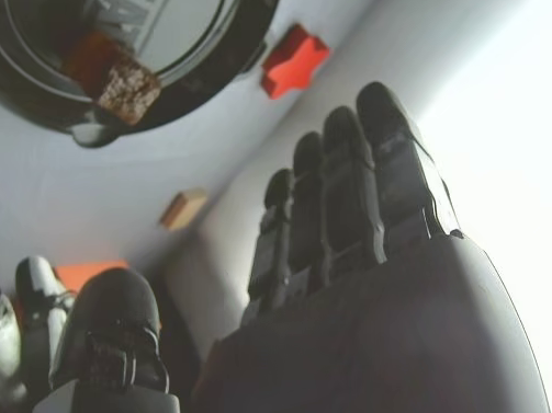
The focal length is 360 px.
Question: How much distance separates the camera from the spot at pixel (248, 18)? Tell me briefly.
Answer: Depth: 21.2 cm.

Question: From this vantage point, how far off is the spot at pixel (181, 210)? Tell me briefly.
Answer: Around 37.8 cm.

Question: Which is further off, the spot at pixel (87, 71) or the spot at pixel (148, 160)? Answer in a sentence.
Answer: The spot at pixel (148, 160) lies farther out.

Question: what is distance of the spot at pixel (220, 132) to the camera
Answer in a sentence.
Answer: The camera is 31.4 cm from the spot at pixel (220, 132).

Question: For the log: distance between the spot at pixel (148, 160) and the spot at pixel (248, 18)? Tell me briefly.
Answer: Close to 13.8 cm.

